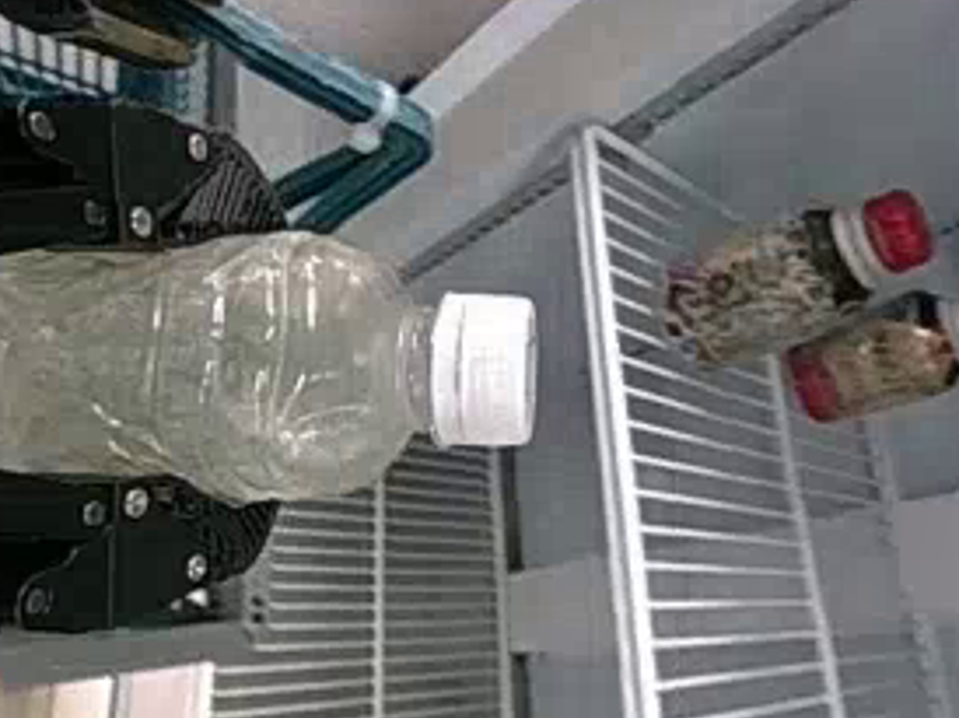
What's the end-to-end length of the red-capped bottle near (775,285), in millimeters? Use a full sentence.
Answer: Based on the photo, the length of the red-capped bottle near (775,285) is estimated at 130 millimeters.
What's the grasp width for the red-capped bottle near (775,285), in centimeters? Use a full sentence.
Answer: The estimated width of the red-capped bottle near (775,285) is 6 centimeters.
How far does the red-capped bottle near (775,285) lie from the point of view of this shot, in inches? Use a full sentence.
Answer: The red-capped bottle near (775,285) sits 14 inches from the camera.
